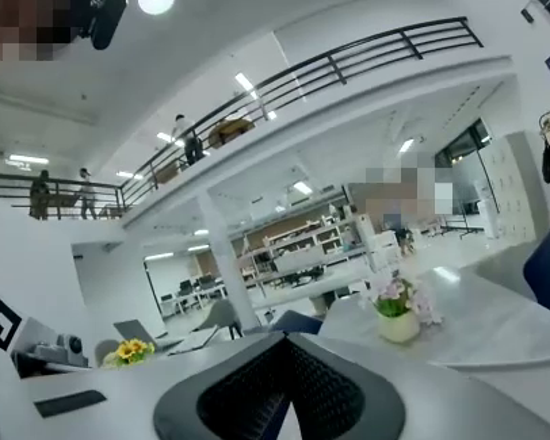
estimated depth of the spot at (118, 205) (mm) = 4232
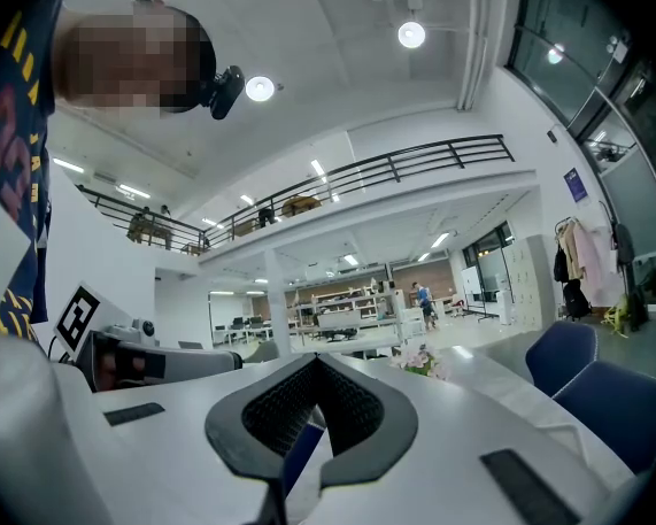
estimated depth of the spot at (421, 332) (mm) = 4471
